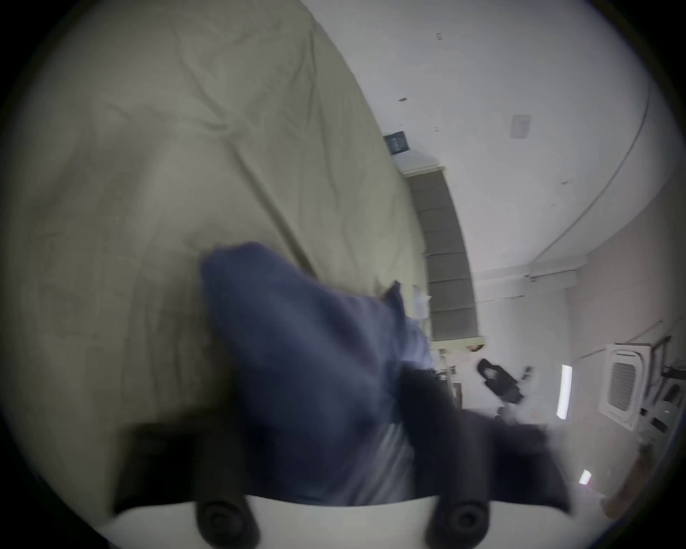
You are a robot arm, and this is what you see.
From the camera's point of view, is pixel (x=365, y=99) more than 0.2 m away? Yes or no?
yes
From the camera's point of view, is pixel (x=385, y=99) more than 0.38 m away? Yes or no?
yes
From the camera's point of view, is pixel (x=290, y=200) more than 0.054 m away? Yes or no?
yes
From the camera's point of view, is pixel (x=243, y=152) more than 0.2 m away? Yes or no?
no
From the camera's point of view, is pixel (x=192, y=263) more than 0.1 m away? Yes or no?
no
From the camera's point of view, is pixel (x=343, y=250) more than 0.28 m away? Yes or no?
no
